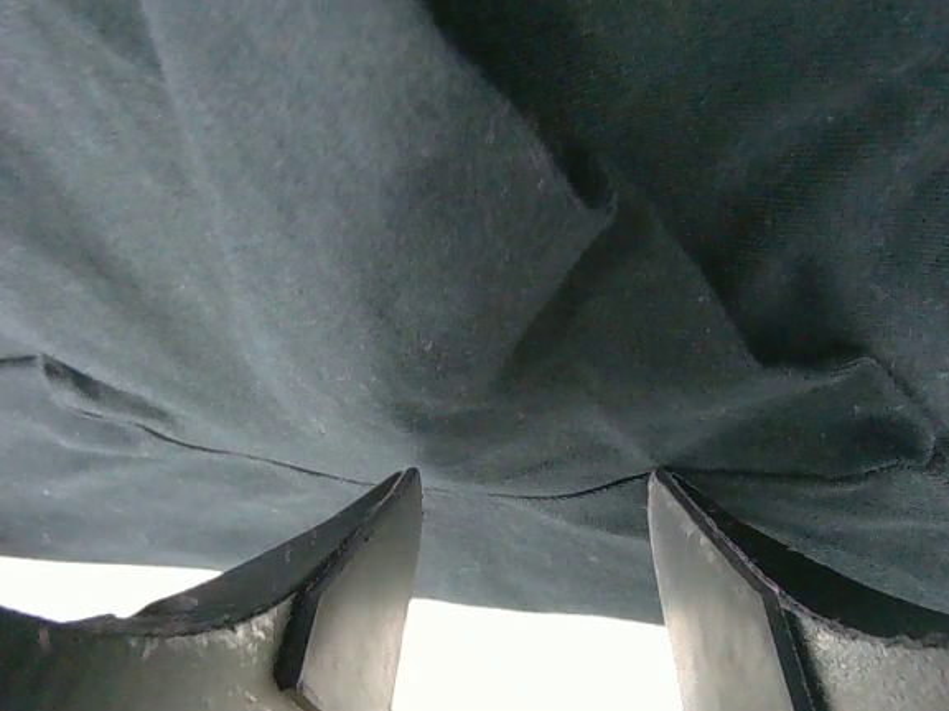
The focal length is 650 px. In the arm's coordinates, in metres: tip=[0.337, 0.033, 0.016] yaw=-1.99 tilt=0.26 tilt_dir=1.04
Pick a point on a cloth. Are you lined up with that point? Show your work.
Cloth: pixel (539, 252)
Where the gripper would land: (534, 481)
Error right in the picture ≈ 0.001 m
Error up in the picture ≈ 0.064 m
Picture right, in the arm's axes = (cos(yaw), sin(yaw)) = (cos(-1.99), sin(-1.99)) = (-0.407, -0.913)
Picture up, in the arm's axes = (-sin(yaw), cos(yaw)) = (0.913, -0.407)
Move = error right × picture right + error up × picture up = 0.001 × (-0.407, -0.913) + 0.064 × (0.913, -0.407) = (0.058, -0.027) m
Goal = tip + move = (0.337, 0.033) + (0.058, -0.027) = (0.395, 0.006) m
Distance to move = √(0.058² + (-0.027)²) = 0.064 m
Lined up (within 0.02 m)? 0.064 ≥ 0.02, so no
